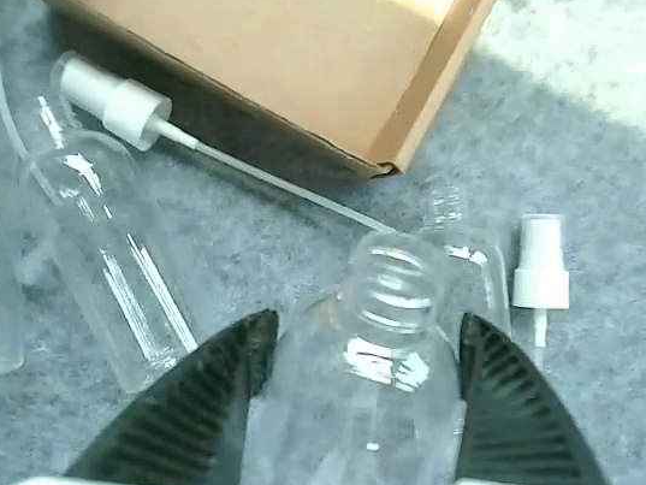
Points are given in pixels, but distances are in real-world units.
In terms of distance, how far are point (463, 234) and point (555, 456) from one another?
0.168 meters

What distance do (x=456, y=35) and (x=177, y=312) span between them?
15.8 cm

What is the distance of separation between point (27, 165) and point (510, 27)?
0.216m

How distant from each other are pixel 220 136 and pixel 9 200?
0.087 metres

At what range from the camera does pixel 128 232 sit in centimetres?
22.7

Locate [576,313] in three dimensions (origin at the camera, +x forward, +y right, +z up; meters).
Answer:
(0.254, 0.119, -0.033)

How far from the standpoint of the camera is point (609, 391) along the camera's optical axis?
0.259m

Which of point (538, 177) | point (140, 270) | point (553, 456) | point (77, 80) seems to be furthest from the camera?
point (538, 177)

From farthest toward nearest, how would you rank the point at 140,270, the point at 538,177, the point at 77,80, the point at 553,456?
1. the point at 538,177
2. the point at 140,270
3. the point at 77,80
4. the point at 553,456

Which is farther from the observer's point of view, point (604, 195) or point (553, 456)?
point (604, 195)

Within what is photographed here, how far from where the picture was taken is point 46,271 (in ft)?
0.731

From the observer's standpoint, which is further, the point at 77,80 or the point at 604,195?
the point at 604,195

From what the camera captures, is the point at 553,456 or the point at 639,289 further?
the point at 639,289

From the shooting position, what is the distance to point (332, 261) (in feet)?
0.781

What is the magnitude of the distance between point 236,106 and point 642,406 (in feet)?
0.775

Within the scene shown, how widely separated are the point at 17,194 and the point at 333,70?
5.48 inches

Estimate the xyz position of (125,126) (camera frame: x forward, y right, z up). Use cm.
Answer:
(20.8, -7.5, 4.4)

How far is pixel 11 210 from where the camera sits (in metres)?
0.220

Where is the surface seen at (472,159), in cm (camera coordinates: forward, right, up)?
(24.5, 6.8, 3.8)

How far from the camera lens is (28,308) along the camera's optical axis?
0.223 m

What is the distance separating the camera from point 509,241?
24.9 cm

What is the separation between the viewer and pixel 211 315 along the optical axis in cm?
23.2

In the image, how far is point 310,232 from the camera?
236mm
